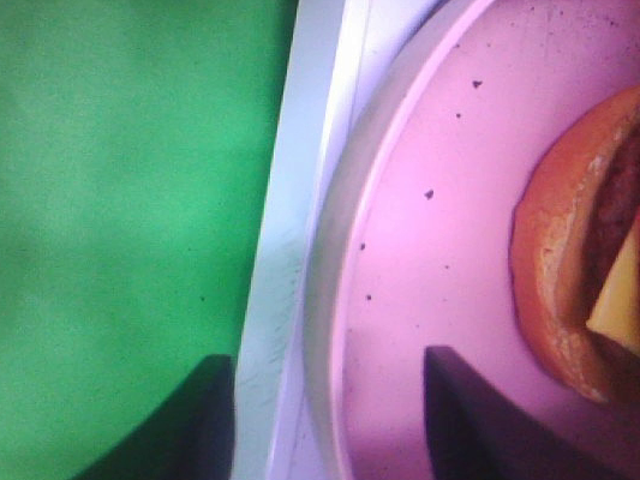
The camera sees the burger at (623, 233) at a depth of 16.6 centimeters.
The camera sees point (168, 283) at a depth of 19.7 centimeters.
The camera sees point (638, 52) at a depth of 19.5 centimeters.
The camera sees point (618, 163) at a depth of 17.4 centimeters.
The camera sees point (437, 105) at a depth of 16.5 centimeters.
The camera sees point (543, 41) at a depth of 18.0 centimeters.
